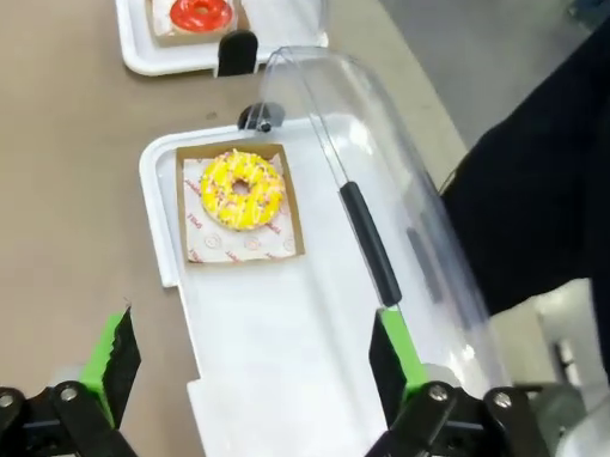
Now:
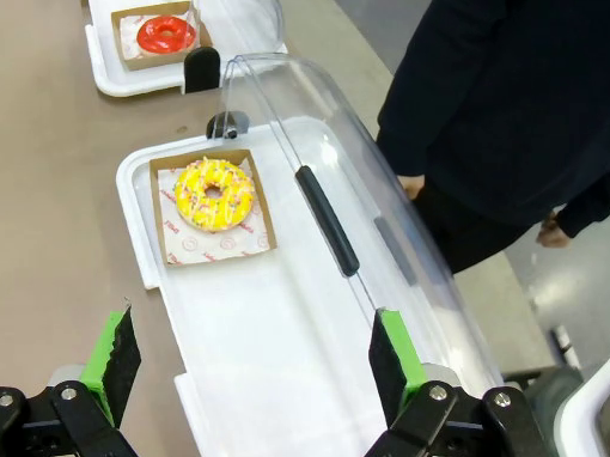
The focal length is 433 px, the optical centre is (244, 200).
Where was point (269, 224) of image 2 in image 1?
[298, 226]
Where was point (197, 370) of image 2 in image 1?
[211, 376]
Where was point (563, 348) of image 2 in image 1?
[565, 363]
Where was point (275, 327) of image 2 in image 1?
[295, 336]
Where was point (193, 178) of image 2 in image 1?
[221, 172]
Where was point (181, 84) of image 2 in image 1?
[214, 67]
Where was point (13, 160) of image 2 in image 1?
[30, 135]
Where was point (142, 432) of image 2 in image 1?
[149, 435]
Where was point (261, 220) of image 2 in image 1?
[289, 222]
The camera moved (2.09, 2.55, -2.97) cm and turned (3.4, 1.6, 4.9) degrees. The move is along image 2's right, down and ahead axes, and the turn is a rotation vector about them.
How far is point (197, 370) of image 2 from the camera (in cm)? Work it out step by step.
Same point in image 1: (211, 376)
Lens distortion: too large to triangulate
Depth: about 42.3 cm
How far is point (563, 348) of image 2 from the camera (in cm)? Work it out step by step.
Same point in image 1: (565, 363)
Lens distortion: too large to triangulate
Depth: about 139.2 cm
